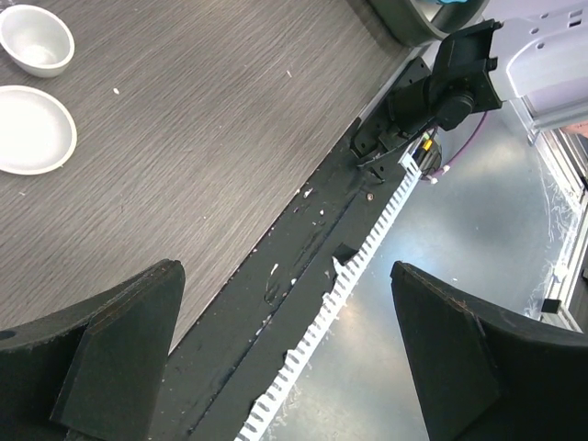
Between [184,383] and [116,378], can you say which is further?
[184,383]

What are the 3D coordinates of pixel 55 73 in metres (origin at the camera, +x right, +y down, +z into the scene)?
(-0.184, -0.114, 0.274)

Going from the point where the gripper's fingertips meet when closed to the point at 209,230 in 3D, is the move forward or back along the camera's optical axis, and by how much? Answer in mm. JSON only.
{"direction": "forward", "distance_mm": 199}

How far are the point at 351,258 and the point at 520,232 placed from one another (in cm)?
40.4

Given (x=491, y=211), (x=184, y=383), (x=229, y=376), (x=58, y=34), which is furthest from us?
(x=491, y=211)

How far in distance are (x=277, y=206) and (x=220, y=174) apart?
0.071 meters

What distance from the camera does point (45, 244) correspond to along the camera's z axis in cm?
27.8

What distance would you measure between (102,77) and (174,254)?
0.166 metres

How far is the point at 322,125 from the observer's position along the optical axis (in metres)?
0.428

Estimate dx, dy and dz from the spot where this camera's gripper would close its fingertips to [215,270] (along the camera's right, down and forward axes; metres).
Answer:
(-0.073, 0.028, 0.198)

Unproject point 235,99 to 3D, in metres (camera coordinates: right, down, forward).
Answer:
(-0.061, -0.127, 0.373)

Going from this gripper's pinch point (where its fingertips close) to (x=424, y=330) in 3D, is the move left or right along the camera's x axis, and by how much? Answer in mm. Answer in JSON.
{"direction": "right", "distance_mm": 45}

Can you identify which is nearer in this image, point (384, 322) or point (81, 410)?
point (81, 410)

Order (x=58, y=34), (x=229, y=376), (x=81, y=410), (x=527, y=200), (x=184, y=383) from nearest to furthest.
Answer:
(x=81, y=410)
(x=58, y=34)
(x=184, y=383)
(x=229, y=376)
(x=527, y=200)

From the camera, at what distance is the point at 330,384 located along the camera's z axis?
0.404m

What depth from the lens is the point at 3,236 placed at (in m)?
0.265

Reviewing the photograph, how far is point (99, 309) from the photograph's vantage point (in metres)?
0.090

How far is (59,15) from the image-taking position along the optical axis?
0.969ft

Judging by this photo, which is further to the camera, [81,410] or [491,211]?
[491,211]

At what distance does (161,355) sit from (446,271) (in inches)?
19.12

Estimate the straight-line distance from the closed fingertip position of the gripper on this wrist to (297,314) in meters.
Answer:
0.253

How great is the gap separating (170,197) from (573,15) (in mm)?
385

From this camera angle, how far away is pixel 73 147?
27.3 centimetres

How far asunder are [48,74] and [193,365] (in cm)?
26.8

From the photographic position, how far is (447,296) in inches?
3.99

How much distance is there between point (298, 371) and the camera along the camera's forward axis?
385 mm

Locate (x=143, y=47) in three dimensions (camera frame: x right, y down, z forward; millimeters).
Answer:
(-139, -161, 328)
